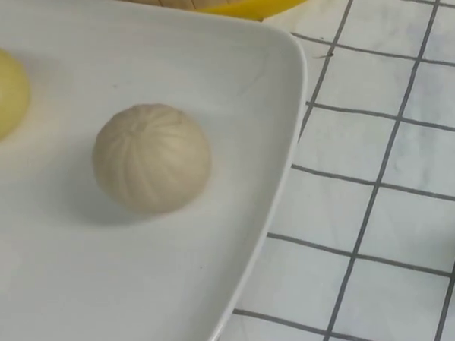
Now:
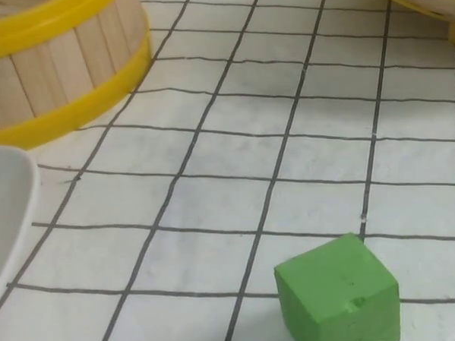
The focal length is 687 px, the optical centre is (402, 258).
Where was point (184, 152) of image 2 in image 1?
[423, 30]
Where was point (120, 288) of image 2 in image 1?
[372, 180]
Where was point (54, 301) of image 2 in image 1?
[319, 185]
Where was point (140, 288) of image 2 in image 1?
[388, 181]
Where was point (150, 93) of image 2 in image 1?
out of view
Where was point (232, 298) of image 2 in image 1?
out of view
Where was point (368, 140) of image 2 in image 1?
out of view
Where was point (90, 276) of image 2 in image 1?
[346, 164]
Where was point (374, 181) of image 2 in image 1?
out of view
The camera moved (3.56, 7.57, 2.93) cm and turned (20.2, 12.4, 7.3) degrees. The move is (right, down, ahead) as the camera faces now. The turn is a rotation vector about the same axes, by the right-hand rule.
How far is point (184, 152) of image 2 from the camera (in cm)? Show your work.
In image 1: (423, 30)
Lens distortion: small
With the camera's turn undone = (423, 30) rotated by (-20.2, -12.4, -7.3) degrees = (261, 287)
Disparity in y = 287 - 152 = 135 px
Pixels from centre = 287 - 258 = 29 px
Depth = (focal length × move down - pixels from centre × move ahead) / disparity = (687 × 7.57 - 29 × 2.93) / 135 = (5200.59 - 84.97) / 135 = 5115.62 / 135 = 37.9 cm
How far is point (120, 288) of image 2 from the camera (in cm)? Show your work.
In image 1: (372, 180)
Lens distortion: small
With the camera's turn undone = (372, 180) rotated by (-20.2, -12.4, -7.3) degrees = (221, 443)
Disparity in y = 443 - 288 = 155 px
Pixels from centre = 443 - 258 = 185 px
Depth = (focal length × move down - pixels from centre × move ahead) / disparity = (687 × 7.57 - 185 × 2.93) / 155 = (5200.59 - 542.05) / 155 = 4658.54 / 155 = 30.1 cm
